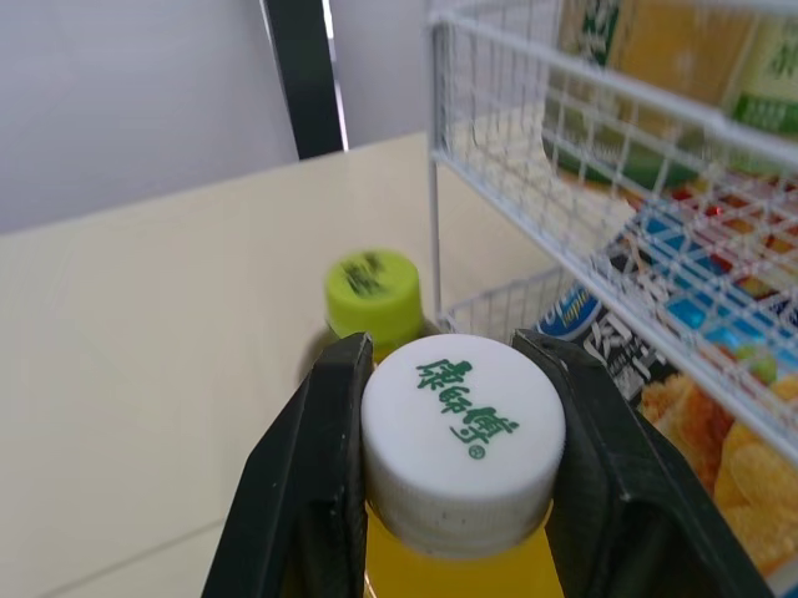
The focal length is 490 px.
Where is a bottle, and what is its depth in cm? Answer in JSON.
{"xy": [657, 42], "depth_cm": 13.9}
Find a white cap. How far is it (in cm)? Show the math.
Pixel: (464, 420)
Endpoints: (463, 335), (463, 557)
Size in pixels = 557 − 335 = 222 px
True size ≈ 3.5 cm
Depth = focal length × true size / size in pixels = 490 × 3.5 / 222 = 7.7 cm
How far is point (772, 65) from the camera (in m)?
0.15
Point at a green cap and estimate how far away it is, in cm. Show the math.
Pixel: (372, 292)
Endpoints: (326, 303), (419, 294)
Size in pixels = √((419 − 326)² + (303 − 294)²) = 93 px
True size ≈ 2.9 cm
Depth = focal length × true size / size in pixels = 490 × 2.9 / 93 = 15.3 cm
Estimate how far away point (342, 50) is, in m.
0.65
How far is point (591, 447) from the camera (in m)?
0.06
